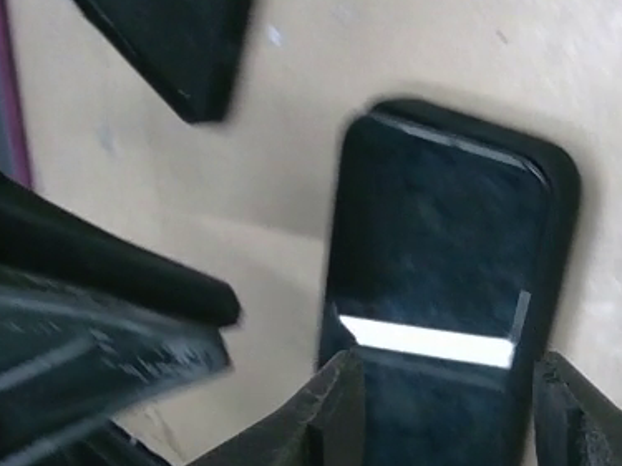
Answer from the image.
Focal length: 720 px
Which is closest to the camera between the point at (123, 432) and the point at (14, 345)?
the point at (14, 345)

Report the depth value at the point at (377, 461). Give it in m.
~0.244 m

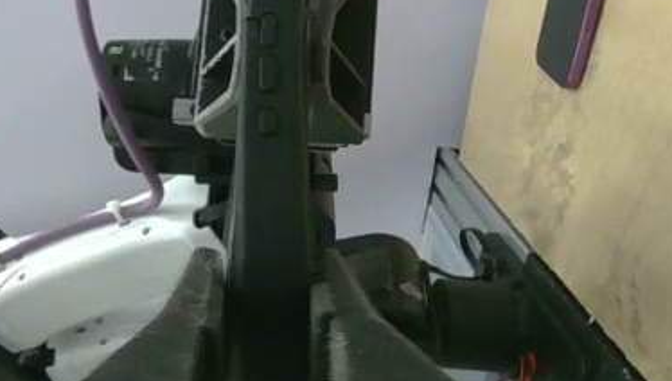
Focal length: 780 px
Which is closest to the camera between the point at (124, 78) and the point at (399, 9)?
the point at (124, 78)

Report the depth value at the point at (565, 128). Give it in m.
~0.540 m

